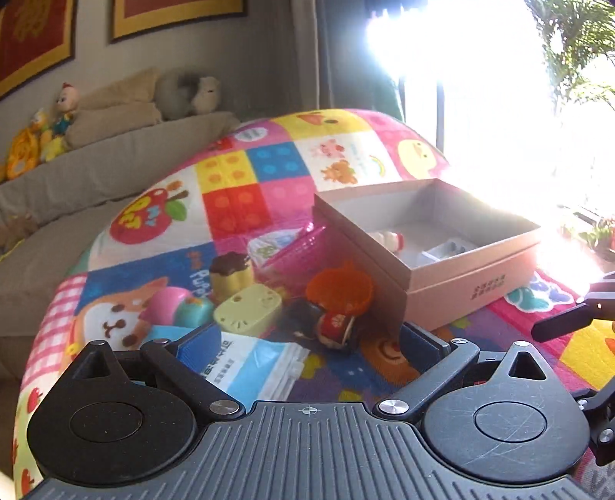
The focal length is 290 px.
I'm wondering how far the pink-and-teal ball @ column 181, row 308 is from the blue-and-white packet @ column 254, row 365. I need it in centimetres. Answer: 9.8
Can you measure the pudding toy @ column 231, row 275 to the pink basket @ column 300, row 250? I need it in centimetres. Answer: 8.3
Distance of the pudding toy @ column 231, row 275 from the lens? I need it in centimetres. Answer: 25.1
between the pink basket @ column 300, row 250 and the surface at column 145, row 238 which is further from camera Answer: surface at column 145, row 238
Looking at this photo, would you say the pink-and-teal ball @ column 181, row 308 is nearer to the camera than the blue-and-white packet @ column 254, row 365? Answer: No.
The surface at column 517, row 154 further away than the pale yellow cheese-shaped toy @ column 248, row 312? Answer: Yes.
